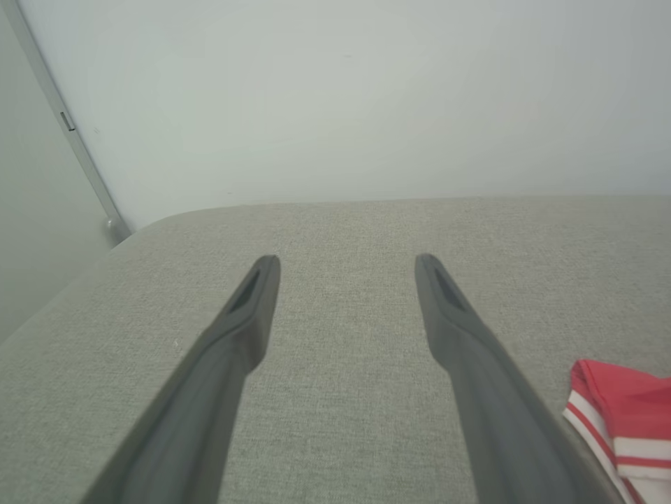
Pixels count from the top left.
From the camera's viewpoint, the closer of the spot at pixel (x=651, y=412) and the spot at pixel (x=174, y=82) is the spot at pixel (x=651, y=412).
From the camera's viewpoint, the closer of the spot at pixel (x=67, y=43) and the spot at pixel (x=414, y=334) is the spot at pixel (x=414, y=334).
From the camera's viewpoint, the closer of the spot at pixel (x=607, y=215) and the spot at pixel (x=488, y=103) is the spot at pixel (x=607, y=215).
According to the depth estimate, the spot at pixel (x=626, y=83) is 472 millimeters from the camera.
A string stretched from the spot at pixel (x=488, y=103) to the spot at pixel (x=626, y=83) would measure 207 millimeters.
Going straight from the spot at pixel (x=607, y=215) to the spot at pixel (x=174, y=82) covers 686 millimeters.
